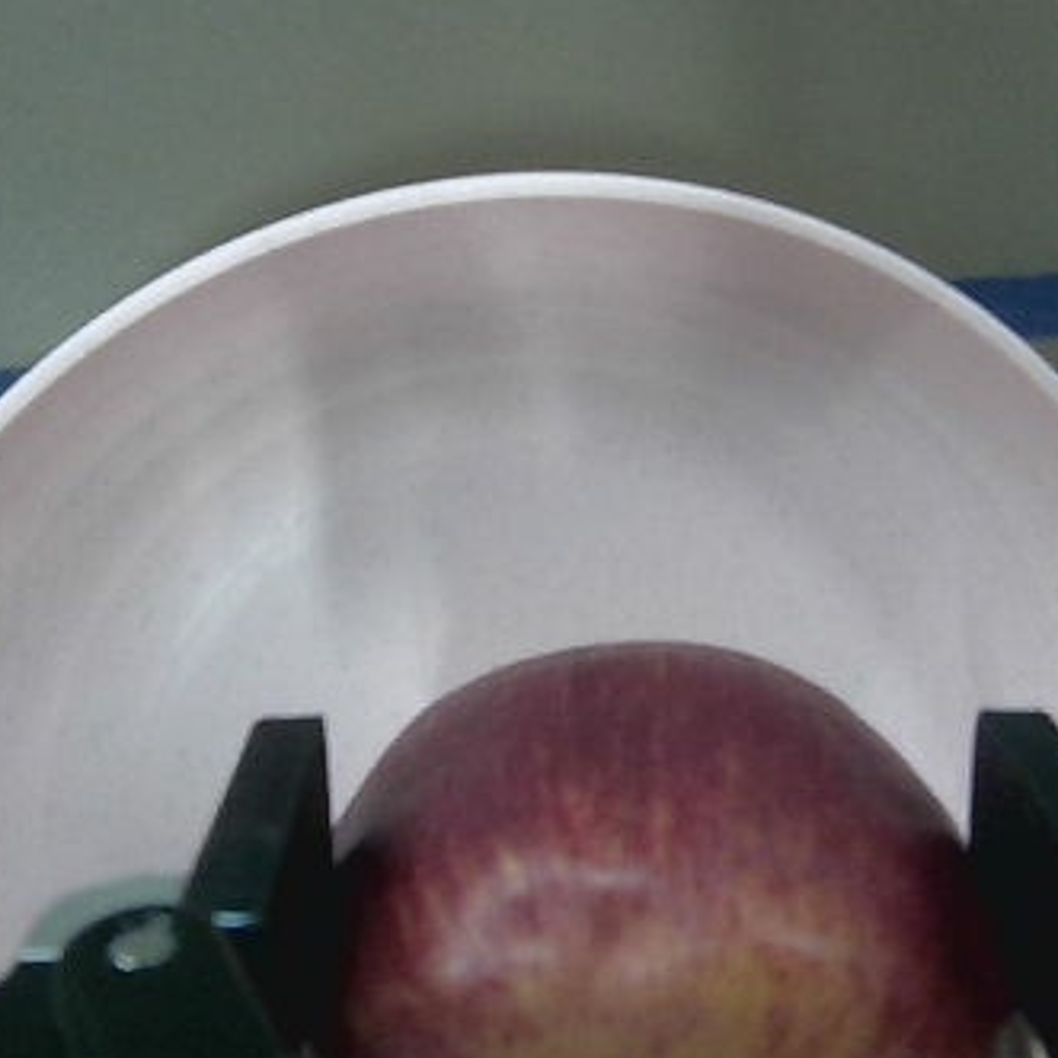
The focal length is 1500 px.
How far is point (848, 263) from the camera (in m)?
0.19
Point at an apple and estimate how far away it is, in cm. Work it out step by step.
Location: (669, 954)
Edge pixels: (346, 922), (982, 922)
Size in the image = 982 - 346 = 636 px
Real size ≈ 5.9 cm
Distance = focal length × real size / size in the image = 1500 × 5.9 / 636 = 13.9 cm
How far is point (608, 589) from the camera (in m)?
0.22
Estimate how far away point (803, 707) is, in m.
0.15
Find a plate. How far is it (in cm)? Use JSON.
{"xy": [423, 436], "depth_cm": 21.4}
